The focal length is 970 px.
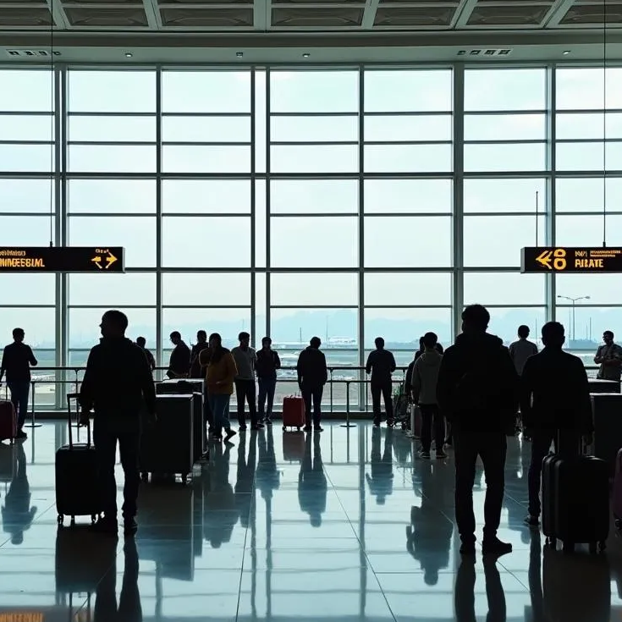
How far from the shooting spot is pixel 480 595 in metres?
5.82

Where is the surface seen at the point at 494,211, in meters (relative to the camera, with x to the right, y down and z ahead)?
(4.24, -2.29, 22.71)

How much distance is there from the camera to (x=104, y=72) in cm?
2245

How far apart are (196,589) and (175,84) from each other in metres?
18.3

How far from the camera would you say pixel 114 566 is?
6530mm

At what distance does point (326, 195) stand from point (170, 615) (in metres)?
18.1

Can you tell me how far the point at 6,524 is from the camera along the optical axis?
818cm

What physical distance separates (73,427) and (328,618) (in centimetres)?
1557

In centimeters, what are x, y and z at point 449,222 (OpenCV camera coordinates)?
(322, -207, 2282)

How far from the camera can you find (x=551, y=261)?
17.2m

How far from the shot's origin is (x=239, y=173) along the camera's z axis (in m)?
22.6

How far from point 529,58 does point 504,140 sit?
6.23 ft

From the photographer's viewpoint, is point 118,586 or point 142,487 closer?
point 118,586

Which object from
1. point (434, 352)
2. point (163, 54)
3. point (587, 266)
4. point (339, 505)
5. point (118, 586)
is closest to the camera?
point (118, 586)

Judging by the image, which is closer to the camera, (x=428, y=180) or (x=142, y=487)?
(x=142, y=487)

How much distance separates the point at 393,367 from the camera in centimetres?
1844

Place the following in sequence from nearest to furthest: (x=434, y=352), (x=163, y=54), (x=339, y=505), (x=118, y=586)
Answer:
(x=118, y=586), (x=339, y=505), (x=434, y=352), (x=163, y=54)

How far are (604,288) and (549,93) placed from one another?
4.66 metres

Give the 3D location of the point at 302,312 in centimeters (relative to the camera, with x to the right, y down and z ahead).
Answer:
(-20, 4, 2278)

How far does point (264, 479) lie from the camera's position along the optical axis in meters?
11.3

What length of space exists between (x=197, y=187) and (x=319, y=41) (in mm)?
4340

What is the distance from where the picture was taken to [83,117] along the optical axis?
73.3ft

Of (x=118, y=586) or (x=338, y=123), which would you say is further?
(x=338, y=123)
